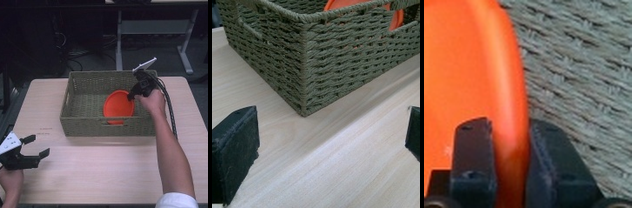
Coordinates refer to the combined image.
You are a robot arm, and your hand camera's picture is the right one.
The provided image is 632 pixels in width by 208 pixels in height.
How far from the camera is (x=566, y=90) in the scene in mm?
197

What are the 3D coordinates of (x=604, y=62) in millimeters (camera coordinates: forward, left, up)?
(196, -37, 20)

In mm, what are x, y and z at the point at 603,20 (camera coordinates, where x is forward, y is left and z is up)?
(200, -36, 42)

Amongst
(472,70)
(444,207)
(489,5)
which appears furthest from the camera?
(472,70)

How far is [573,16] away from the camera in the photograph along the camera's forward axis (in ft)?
0.67

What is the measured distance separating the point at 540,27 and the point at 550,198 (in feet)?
0.47

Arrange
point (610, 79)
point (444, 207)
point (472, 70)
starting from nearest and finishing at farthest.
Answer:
point (444, 207)
point (472, 70)
point (610, 79)

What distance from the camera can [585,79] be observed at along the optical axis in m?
0.20

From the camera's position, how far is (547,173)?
3.06 inches

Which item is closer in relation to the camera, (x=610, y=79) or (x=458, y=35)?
(x=458, y=35)

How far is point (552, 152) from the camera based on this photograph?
0.09m

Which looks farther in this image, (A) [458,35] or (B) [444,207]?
(A) [458,35]

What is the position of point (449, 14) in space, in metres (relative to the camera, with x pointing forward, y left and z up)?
(0.171, 0.036, 0.040)

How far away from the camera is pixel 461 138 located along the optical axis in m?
0.09

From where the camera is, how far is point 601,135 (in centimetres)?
19.0

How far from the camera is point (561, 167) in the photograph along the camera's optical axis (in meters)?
0.08

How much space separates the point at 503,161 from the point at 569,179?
0.063 ft

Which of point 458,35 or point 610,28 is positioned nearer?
point 458,35

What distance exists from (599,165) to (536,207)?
0.11m

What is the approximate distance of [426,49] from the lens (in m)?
0.18

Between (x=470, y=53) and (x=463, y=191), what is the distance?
10.3 centimetres
